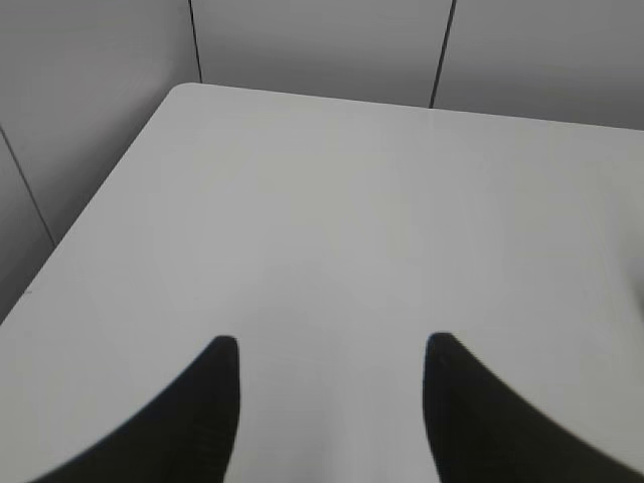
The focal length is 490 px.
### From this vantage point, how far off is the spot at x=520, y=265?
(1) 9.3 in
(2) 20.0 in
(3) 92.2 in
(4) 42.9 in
2

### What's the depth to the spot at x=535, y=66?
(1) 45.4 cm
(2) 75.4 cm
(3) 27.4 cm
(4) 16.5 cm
2

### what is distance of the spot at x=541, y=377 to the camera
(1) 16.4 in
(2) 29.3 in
1

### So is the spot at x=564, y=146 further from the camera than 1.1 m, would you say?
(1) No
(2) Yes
1

